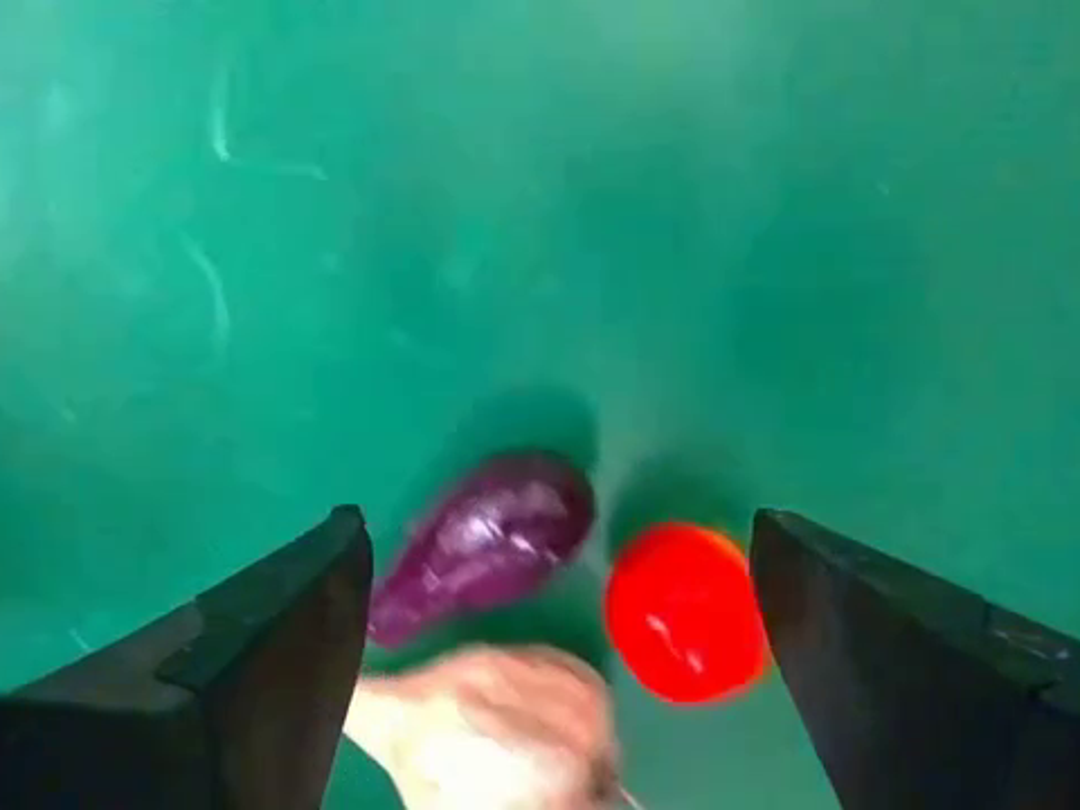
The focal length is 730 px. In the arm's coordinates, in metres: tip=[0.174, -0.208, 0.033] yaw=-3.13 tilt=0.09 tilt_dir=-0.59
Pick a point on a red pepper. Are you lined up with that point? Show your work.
Red pepper: at (680, 604)
Where the gripper would land: (564, 472)
Gap right in the picture ≈ 0.020 m
Gap up in the picture ≈ -0.019 m
Picture right, in the arm's axes = (cos(yaw), sin(yaw)) = (cos(-3.13), sin(-3.13)) = (-1.000, -0.012)
Picture up, in the arm's axes = (-sin(yaw), cos(yaw)) = (0.012, -1.000)
Move = gap right · picture right + gap up · picture up = 0.020 · (-1.000, -0.012) + (-0.019) · (0.012, -1.000) = (-0.020, 0.019) m
Goal = tip + move = (0.174, -0.208) + (-0.020, 0.019) = (0.154, -0.189) m
Length of the move = √((-0.020)² + 0.019²) = 0.028 m
Lined up (within 0.02 m)? 0.028 ≥ 0.02, so no
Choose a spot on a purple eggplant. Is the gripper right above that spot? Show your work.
Purple eggplant: at (505, 527)
Where the gripper would land: (564, 472)
Gap right in the picture ≈ -0.011 m
Gap up in the picture ≈ -0.009 m
Picture right, in the arm's axes = (cos(yaw), sin(yaw)) = (cos(-3.13), sin(-3.13)) = (-1.000, -0.012)
Picture up, in the arm's axes = (-sin(yaw), cos(yaw)) = (0.012, -1.000)
Move = gap right · picture right + gap up · picture up = -0.011 · (-1.000, -0.012) + (-0.009) · (0.012, -1.000) = (0.011, 0.009) m
Goal = tip + move = (0.174, -0.208) + (0.011, 0.009) = (0.185, -0.199) m
Length of the move = √(0.011² + 0.009²) = 0.014 m
Lined up (within 0.02 m)? 0.014 < 0.02, so yes
